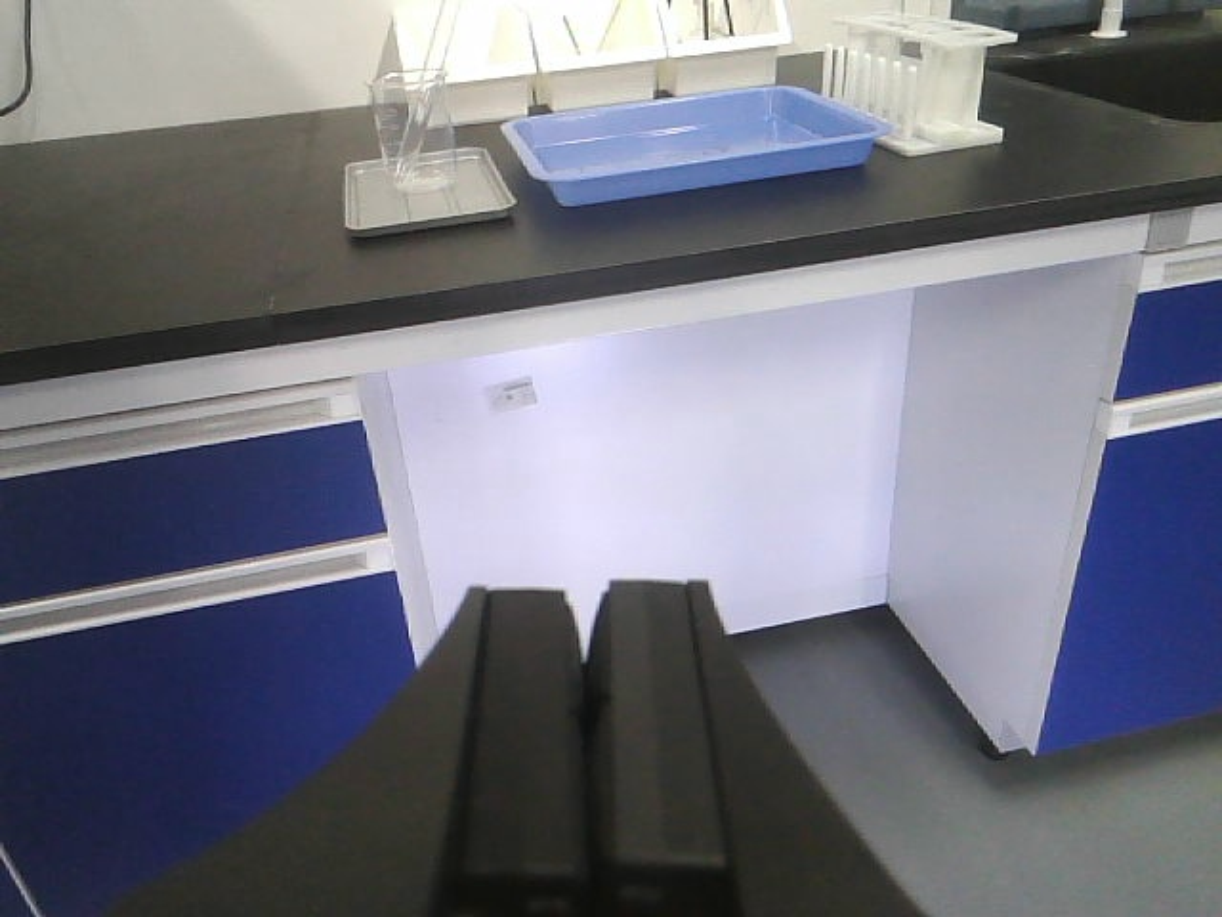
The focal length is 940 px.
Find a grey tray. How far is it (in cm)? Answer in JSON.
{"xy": [379, 209], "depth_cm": 84.4}
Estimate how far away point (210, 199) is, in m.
0.914
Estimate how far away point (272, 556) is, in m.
0.748
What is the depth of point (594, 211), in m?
0.799
